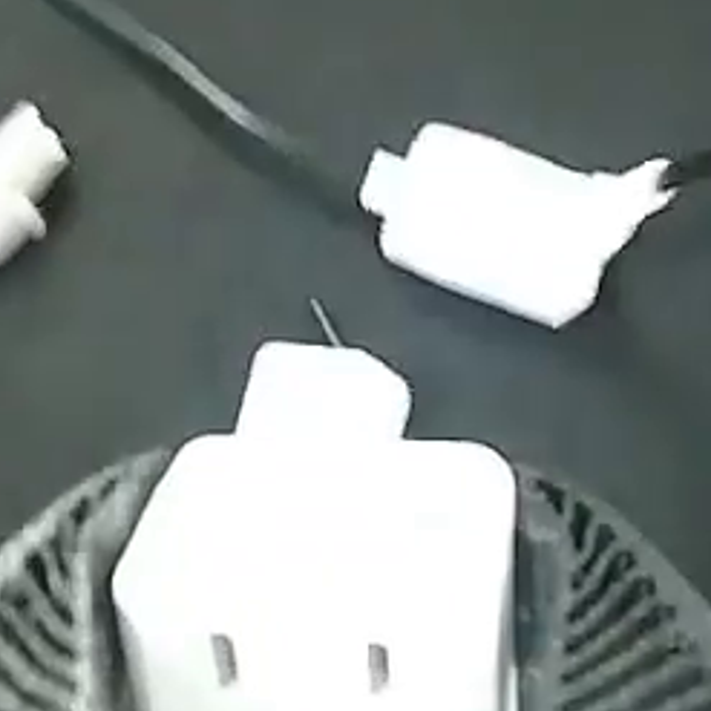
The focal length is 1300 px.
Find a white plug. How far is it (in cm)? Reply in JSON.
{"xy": [493, 223], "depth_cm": 29.0}
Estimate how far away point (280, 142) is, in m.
0.306
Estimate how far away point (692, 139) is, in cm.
32.6
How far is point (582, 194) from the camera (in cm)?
28.0
